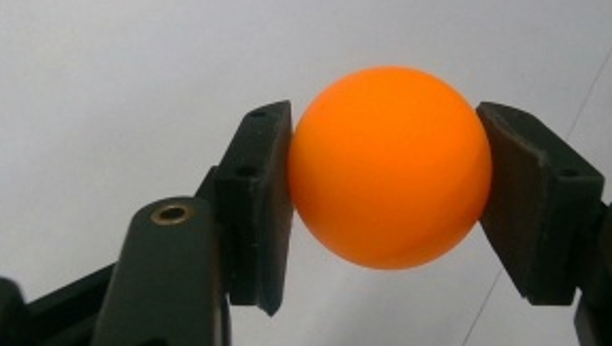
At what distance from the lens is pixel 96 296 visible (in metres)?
0.08

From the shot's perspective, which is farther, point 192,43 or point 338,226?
point 192,43

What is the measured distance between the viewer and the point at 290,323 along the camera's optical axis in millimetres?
171

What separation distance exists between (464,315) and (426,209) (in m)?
0.11

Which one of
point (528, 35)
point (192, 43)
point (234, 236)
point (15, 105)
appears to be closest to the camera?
point (234, 236)

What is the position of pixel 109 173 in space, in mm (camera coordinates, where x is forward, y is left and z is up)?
(202, 81, 0)

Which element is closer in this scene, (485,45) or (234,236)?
(234,236)

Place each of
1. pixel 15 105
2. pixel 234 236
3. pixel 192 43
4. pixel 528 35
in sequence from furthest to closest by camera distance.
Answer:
pixel 528 35
pixel 192 43
pixel 15 105
pixel 234 236

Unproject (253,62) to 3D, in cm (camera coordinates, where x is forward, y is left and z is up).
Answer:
(24.2, 2.6, 5.7)

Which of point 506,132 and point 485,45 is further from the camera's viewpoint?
point 485,45

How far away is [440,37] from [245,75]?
116mm

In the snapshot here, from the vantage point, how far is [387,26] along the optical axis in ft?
0.87

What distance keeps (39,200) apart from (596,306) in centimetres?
19.6

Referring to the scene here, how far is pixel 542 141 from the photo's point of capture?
0.280 feet

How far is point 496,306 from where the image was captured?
177mm

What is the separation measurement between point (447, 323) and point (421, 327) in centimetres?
1.1

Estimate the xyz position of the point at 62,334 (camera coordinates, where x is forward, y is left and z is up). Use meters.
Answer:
(0.073, 0.036, -0.024)

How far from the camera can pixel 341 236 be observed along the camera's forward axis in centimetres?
9.5

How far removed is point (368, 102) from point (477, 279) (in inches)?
4.82

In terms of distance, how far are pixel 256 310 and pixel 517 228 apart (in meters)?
0.11

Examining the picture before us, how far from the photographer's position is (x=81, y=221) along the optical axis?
18.9 centimetres

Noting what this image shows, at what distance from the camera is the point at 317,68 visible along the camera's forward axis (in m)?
0.24

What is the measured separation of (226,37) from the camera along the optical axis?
0.824ft
